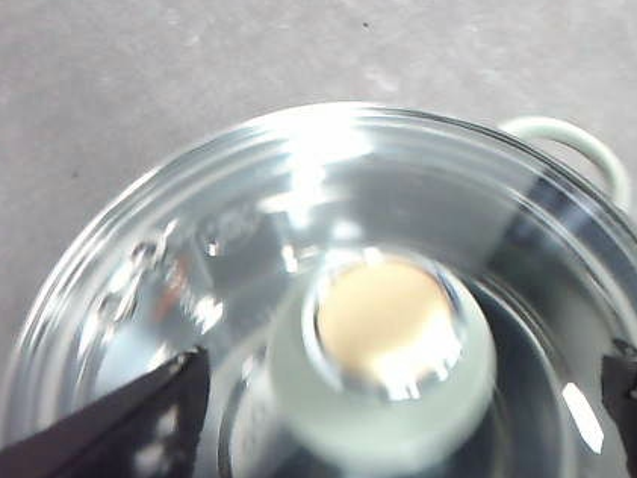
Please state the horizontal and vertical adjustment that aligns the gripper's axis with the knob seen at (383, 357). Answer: It's 0.007 meters left and 0.028 meters down.
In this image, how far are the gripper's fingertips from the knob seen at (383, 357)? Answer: The gap is 0.057 meters.
